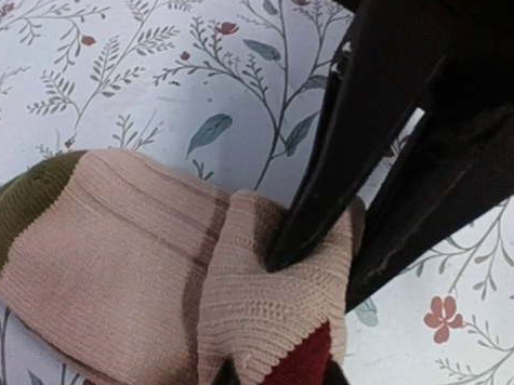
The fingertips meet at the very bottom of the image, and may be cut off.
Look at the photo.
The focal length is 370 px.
Prompt: Is the floral cloth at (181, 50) rightward of where the gripper currently is?
Response: No.

Prompt: How far must the end effector move forward until its tips are level with the floral cloth in cm? Answer in a sentence.
Response: Looking down the gripper's axis, the fingertips are behind the floral cloth by 13.1 cm.

Prompt: As viewed from the wrist camera, by how much is the floral cloth above or below the gripper's line in cm? Answer in a sentence.
Response: According to the wrist camera, the floral cloth sits relative to the claw's center line at 7.6 cm up.

